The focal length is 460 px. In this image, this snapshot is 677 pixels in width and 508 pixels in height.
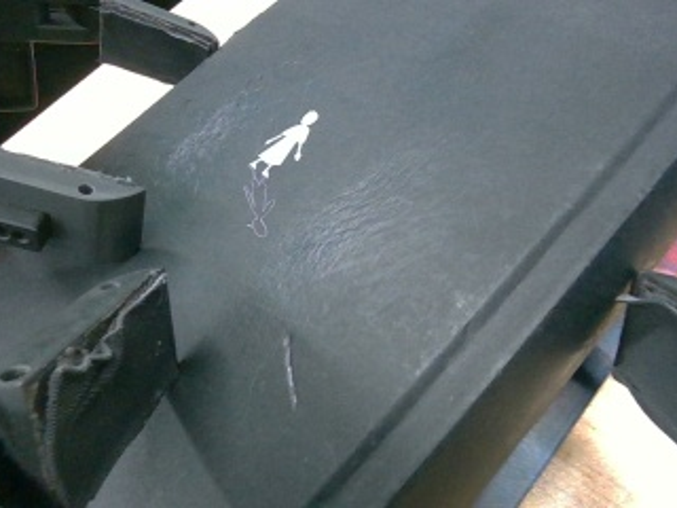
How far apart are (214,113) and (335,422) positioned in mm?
107

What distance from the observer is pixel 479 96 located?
0.10 meters

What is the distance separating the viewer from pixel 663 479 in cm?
11.7

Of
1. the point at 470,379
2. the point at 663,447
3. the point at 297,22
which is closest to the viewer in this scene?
the point at 470,379

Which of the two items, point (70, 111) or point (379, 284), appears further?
point (70, 111)

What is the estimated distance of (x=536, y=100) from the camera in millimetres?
92

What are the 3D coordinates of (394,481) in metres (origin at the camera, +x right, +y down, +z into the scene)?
(0.008, 0.032, 0.065)

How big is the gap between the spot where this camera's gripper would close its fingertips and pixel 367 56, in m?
0.06

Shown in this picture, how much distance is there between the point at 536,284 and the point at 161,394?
0.219ft

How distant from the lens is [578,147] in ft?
0.27

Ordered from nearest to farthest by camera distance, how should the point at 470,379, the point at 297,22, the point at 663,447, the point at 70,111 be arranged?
1. the point at 470,379
2. the point at 663,447
3. the point at 297,22
4. the point at 70,111

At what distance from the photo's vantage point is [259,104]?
5.32 inches

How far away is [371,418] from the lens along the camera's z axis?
0.230ft

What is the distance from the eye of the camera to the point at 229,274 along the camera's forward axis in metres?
0.10

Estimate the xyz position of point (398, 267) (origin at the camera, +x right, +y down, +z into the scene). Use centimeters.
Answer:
(1.1, 0.2, 8.3)

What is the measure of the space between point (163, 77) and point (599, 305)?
0.17 metres

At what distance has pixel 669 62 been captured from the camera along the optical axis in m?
0.09

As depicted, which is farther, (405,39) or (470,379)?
(405,39)

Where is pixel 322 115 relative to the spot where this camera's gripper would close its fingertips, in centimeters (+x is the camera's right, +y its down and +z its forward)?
(-1.7, -4.2, 0.6)

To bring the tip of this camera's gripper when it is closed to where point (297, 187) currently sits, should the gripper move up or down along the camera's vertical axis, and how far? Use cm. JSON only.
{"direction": "up", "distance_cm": 2.2}

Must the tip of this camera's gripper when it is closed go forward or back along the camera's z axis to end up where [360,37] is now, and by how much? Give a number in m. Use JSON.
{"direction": "forward", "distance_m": 0.025}

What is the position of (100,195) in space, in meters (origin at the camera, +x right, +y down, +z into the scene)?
(-0.048, -0.012, 0.095)

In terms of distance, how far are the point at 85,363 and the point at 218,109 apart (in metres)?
0.10

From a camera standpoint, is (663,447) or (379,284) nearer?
(379,284)

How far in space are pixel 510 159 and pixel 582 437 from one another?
3.54 inches

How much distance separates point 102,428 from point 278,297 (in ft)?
0.12

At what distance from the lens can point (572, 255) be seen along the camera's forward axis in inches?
2.85
